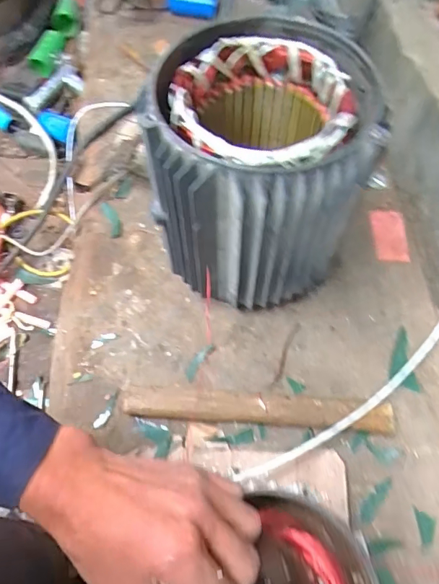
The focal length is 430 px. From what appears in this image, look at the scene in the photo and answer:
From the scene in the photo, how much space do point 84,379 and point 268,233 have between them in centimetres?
31.6

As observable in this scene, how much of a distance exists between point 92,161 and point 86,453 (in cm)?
61.2

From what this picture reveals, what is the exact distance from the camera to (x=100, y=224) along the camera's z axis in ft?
2.302

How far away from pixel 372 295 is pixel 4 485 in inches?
20.27

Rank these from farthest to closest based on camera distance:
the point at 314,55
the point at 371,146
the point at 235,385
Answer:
the point at 235,385 → the point at 314,55 → the point at 371,146

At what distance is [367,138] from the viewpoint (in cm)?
38.6

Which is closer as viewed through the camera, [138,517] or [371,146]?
[138,517]

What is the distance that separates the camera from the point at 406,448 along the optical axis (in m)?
0.530

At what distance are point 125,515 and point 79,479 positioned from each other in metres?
0.037

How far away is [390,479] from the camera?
1.660 ft

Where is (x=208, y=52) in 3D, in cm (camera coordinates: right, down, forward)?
(-1.2, -25.8, 46.7)

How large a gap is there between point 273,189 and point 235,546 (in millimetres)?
277

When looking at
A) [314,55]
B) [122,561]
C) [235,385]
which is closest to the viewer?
[122,561]

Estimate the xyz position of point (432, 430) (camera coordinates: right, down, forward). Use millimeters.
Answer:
(263, 171, 538)

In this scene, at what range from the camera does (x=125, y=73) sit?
0.816m

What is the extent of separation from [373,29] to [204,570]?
0.826 meters

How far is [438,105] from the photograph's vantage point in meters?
0.590

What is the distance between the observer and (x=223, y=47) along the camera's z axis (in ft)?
1.536

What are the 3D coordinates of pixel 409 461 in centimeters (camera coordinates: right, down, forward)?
(22.4, 20.1, 51.3)

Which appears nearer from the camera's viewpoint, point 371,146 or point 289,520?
point 289,520

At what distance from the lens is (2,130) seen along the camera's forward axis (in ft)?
3.320

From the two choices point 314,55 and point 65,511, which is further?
point 314,55

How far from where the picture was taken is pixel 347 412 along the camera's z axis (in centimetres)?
51.6
